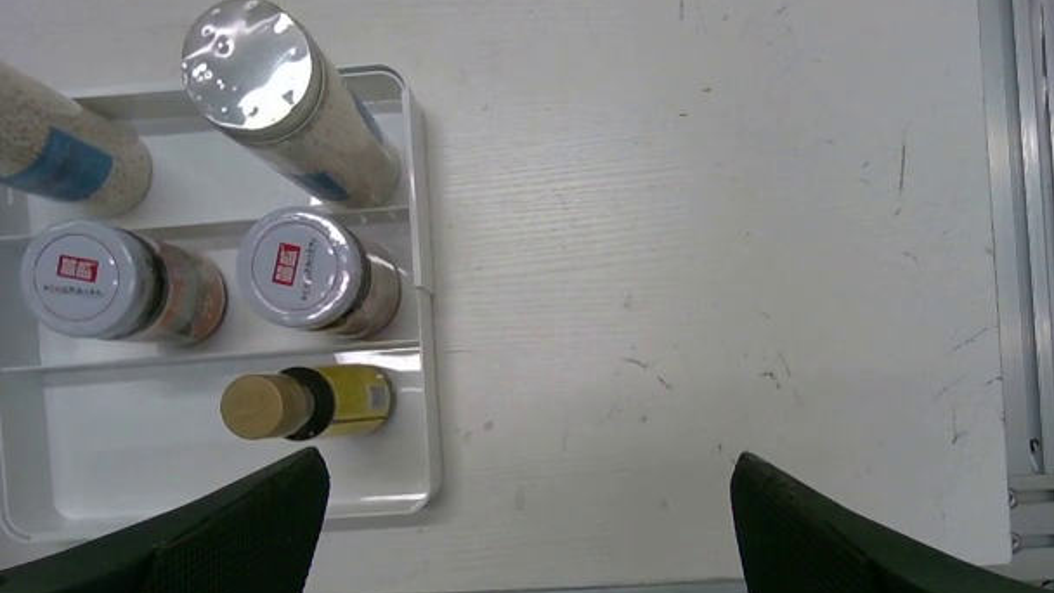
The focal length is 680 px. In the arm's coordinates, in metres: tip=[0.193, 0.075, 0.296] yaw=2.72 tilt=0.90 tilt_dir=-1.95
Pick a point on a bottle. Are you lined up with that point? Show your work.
Bottle: at (63, 155)
Going straight down, the gripper lands at: (570, 424)
Error right in the picture: about -0.272 m
Error up in the picture: about 0.145 m
Picture right, in the arm's axes = (cos(yaw), sin(yaw)) = (cos(2.72), sin(2.72)) = (-0.912, 0.409)
Picture up, in the arm's axes = (-sin(yaw), cos(yaw)) = (-0.409, -0.912)
Move = error right * picture right + error up * picture up = -0.272 * (-0.912, 0.409) + 0.145 * (-0.409, -0.912) = (0.189, -0.243) m
Target = tip + move = (0.193, 0.075) + (0.189, -0.243) = (0.382, -0.168) m
Distance to move = sqrt(0.189^2 + (-0.243)^2) = 0.308 m
Lined up (within 0.02 m)? 0.308 >= 0.02, so no
